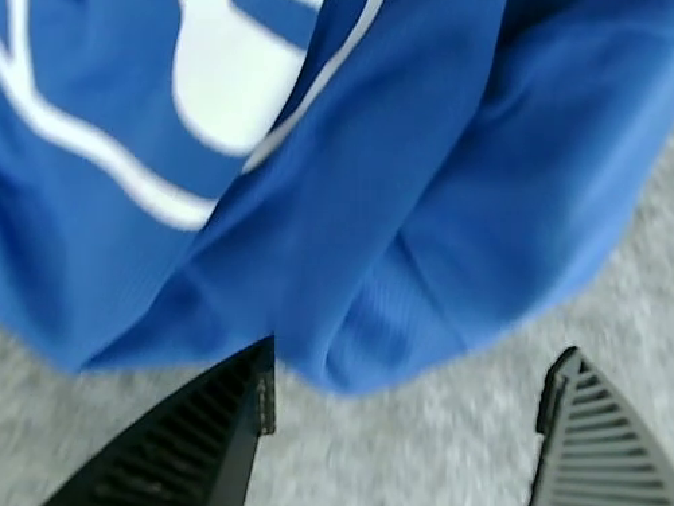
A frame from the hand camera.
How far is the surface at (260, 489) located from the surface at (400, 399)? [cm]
4.3
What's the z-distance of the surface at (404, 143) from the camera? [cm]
12.8
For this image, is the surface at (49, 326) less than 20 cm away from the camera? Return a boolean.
True
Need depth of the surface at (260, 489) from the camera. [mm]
157
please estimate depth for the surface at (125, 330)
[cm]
13.0
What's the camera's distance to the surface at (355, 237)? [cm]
13.1
